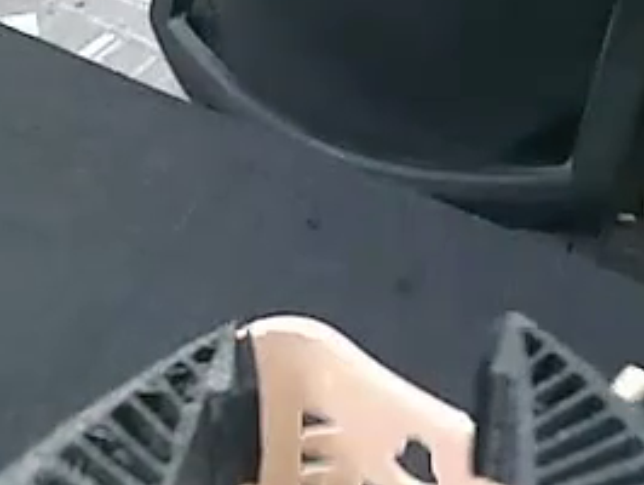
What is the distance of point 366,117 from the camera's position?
737 mm

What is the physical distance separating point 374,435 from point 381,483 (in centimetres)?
1.5

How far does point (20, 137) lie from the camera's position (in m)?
0.456

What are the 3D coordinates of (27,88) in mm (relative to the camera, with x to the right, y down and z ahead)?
(-128, -67, 475)

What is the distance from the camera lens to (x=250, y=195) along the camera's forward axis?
1.438 feet

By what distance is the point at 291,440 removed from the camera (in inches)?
9.68

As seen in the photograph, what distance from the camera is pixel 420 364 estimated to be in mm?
389

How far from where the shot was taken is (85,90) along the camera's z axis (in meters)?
0.474

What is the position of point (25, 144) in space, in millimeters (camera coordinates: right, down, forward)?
(-123, -41, 454)

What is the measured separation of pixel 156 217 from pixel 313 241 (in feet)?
0.206

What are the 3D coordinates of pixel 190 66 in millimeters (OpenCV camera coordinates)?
(-100, -132, 822)

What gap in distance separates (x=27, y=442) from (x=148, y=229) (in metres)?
0.096

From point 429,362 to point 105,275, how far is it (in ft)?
0.408

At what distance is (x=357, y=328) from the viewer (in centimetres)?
39.9

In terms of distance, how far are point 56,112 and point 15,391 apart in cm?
13.5

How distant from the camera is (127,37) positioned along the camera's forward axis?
57.47 inches

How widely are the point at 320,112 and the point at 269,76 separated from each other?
48 millimetres

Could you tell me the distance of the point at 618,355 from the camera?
1.292 ft
